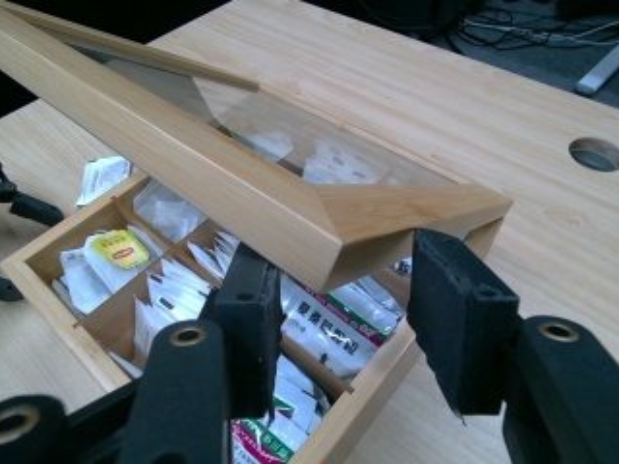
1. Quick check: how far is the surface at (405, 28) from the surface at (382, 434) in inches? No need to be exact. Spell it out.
Sixty-seven inches
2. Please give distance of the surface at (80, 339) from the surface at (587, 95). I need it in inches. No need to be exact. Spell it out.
Sixty-seven inches
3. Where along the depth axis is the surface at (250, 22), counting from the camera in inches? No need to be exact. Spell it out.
Twenty-three inches
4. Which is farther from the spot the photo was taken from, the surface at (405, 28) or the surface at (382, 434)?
The surface at (405, 28)
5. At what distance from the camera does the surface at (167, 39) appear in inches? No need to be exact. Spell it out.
Twenty-three inches
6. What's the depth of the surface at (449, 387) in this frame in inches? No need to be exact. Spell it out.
Three inches
